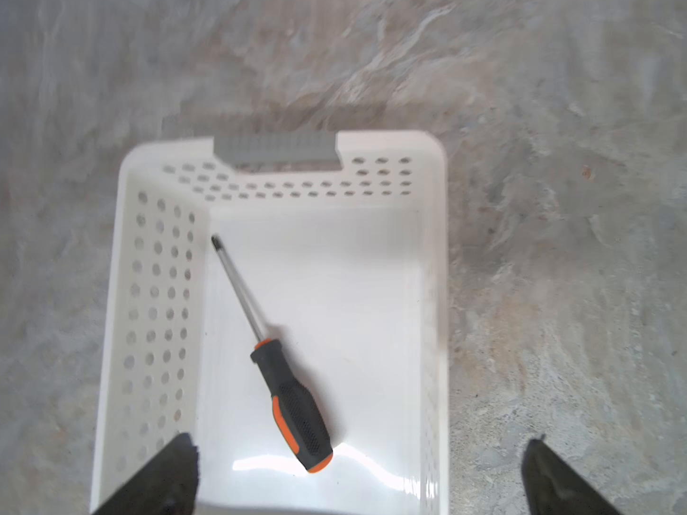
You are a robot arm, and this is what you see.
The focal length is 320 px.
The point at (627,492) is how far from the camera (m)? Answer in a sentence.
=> Relative to the camera, the point at (627,492) sits at a depth of 0.207 m.
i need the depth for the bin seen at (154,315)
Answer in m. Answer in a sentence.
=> From the lens, the bin seen at (154,315) is about 0.245 m away.
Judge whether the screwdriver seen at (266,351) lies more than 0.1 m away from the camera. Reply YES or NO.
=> YES
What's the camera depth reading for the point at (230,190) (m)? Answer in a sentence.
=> The distance between the lens and the point at (230,190) is 0.265 m.
